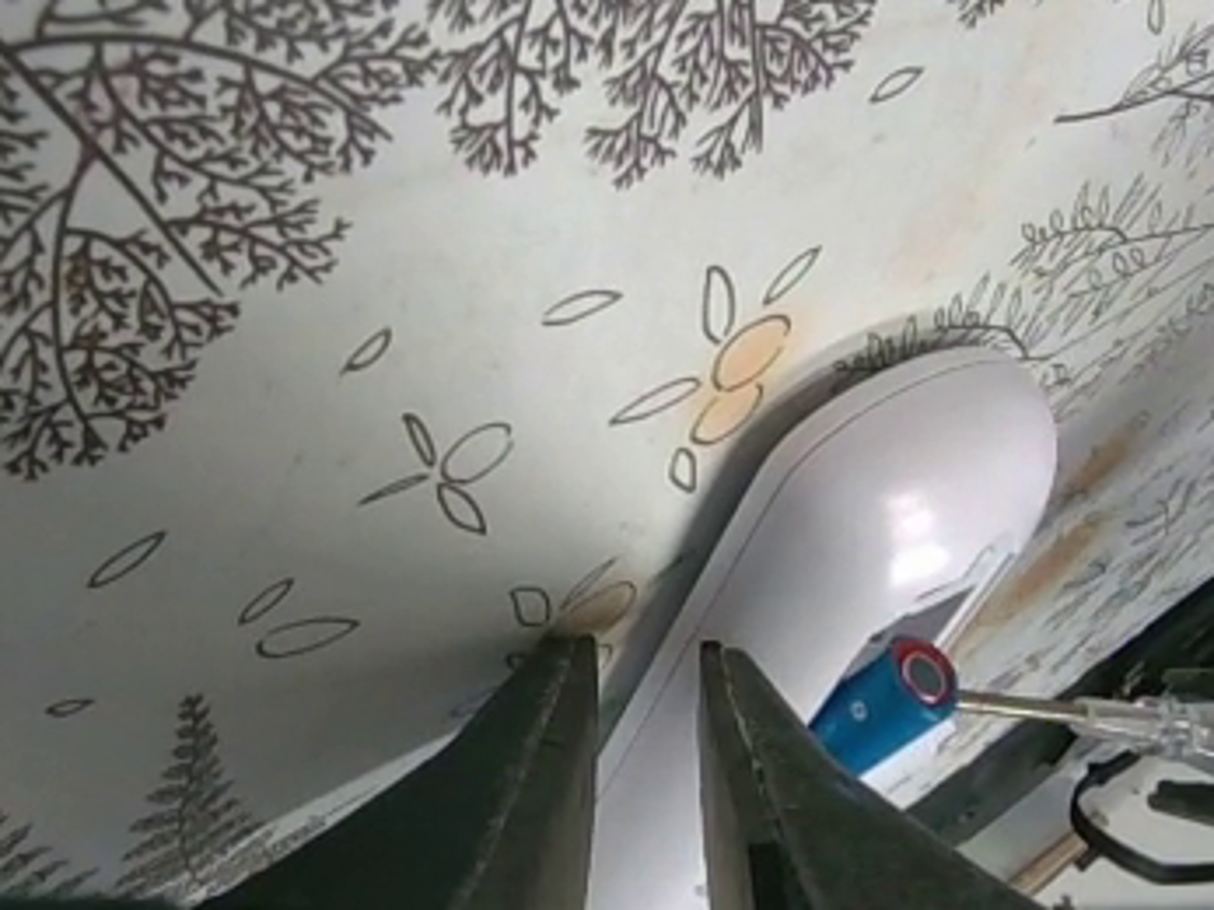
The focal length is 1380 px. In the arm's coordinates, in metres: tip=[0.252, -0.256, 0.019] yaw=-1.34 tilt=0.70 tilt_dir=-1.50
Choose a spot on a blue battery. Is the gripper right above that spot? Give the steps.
Blue battery: pixel (904, 687)
Where the gripper would land: (632, 661)
Offset right in the image: about 0.021 m
Offset up in the image: about 0.000 m
Image right, in the arm's axes = (cos(yaw), sin(yaw)) = (cos(-1.34), sin(-1.34)) = (0.229, -0.973)
Image up, in the arm's axes = (-sin(yaw), cos(yaw)) = (0.973, 0.229)
Move = offset right * image right + offset up * image up = 0.021 * (0.229, -0.973) + 0.000 * (0.973, 0.229) = (0.005, -0.020) m
Target = tip + move = (0.252, -0.256) + (0.005, -0.020) = (0.257, -0.276) m
Distance to move = sqrt(0.005^2 + (-0.020)^2) = 0.021 m
Lined up (within 0.02 m)? 0.021 >= 0.02, so no
